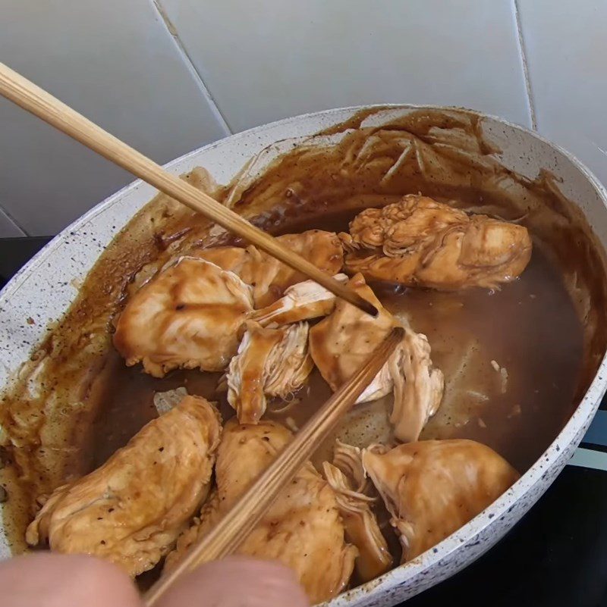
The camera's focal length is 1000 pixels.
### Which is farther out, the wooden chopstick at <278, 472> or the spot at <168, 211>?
the spot at <168, 211>

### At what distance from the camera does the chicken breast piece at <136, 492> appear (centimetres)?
43.3 cm

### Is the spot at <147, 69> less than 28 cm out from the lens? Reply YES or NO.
NO

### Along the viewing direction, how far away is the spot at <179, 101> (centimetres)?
55.3 cm

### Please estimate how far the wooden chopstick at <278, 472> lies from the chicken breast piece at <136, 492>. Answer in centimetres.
8.3 cm

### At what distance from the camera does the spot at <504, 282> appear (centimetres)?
46.7 cm

